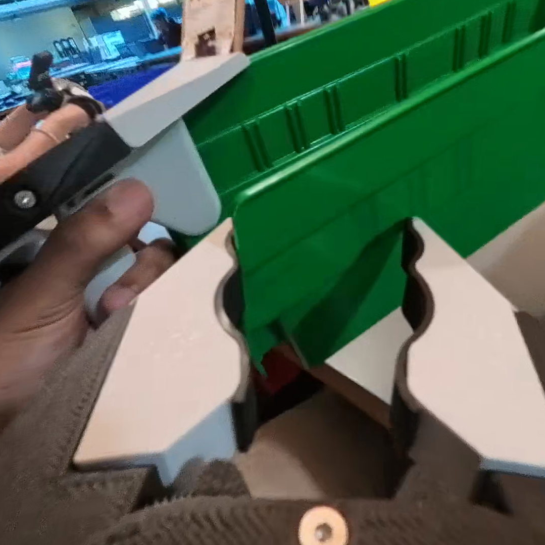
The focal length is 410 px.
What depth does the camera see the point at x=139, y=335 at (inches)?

3.5 in.

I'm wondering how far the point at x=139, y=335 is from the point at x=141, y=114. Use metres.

0.098 m.

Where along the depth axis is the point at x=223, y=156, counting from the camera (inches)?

8.0 in.

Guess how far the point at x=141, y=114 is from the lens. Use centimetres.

15.4 cm.

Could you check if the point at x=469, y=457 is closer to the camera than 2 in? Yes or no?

No.

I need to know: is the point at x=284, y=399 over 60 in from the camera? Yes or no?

No.

